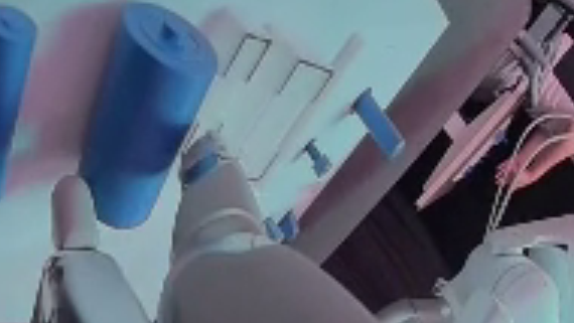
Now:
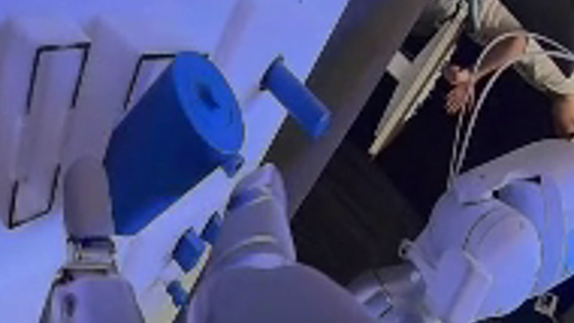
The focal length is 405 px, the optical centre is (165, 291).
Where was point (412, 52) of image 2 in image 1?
[469, 115]
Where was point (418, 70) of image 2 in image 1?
[473, 134]
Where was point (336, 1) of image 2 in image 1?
[417, 52]
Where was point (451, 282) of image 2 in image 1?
[476, 318]
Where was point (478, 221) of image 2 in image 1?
[507, 271]
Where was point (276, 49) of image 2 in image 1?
[368, 82]
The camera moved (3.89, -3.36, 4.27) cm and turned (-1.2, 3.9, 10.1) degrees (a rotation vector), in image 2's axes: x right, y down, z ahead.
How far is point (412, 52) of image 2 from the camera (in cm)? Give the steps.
In image 1: (469, 115)
Lens distortion: too large to triangulate
Depth ≈ 133.3 cm
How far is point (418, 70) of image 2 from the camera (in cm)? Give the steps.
In image 1: (473, 134)
Lens distortion: too large to triangulate
Depth ≈ 131.3 cm
